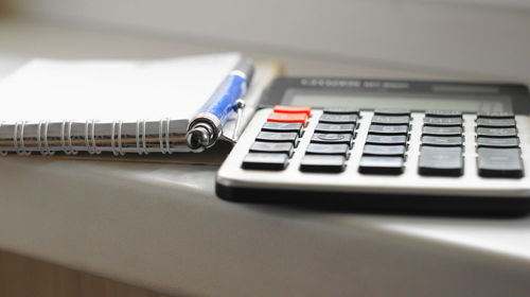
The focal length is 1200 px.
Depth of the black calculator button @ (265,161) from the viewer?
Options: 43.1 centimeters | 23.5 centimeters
43.1 centimeters
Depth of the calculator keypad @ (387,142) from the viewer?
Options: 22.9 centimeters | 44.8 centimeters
44.8 centimeters
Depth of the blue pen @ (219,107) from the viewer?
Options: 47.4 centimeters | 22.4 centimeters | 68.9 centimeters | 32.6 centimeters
47.4 centimeters
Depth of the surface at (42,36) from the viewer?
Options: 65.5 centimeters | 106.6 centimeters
65.5 centimeters
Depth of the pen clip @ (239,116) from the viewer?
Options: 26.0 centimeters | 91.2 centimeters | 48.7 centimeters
48.7 centimeters
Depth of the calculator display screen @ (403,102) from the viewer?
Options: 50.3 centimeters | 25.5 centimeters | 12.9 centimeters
50.3 centimeters
